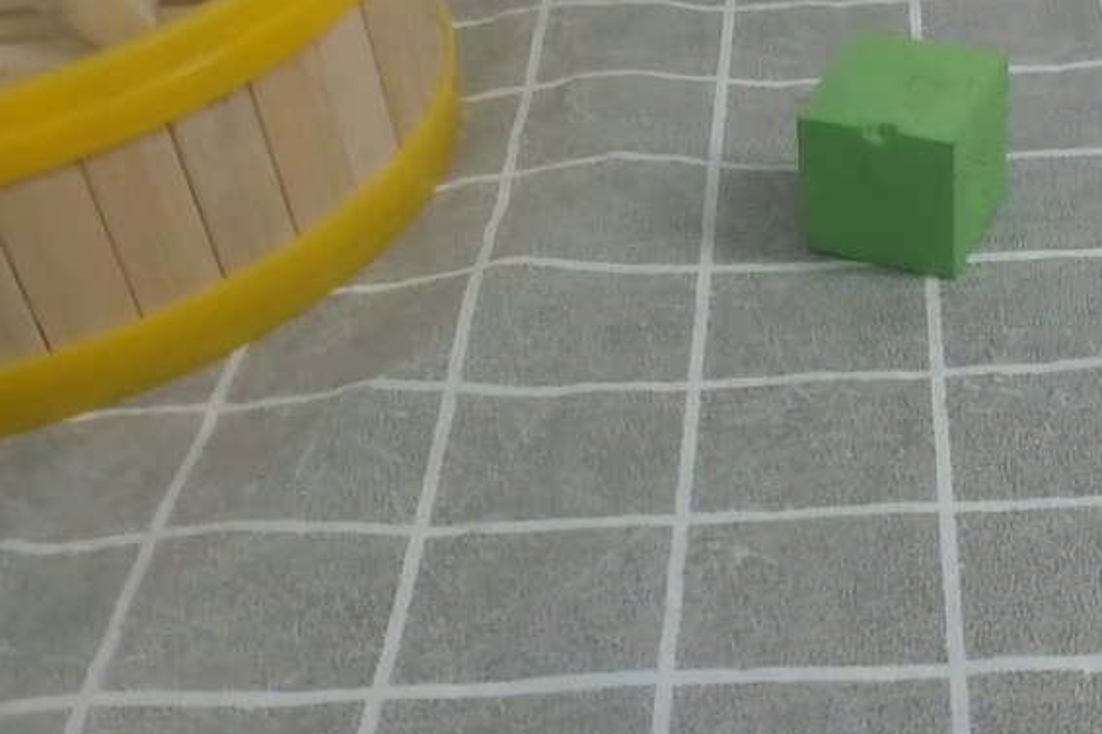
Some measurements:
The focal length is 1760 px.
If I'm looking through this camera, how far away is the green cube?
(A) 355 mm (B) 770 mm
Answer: (A) 355 mm
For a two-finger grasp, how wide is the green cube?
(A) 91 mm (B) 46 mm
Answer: (B) 46 mm
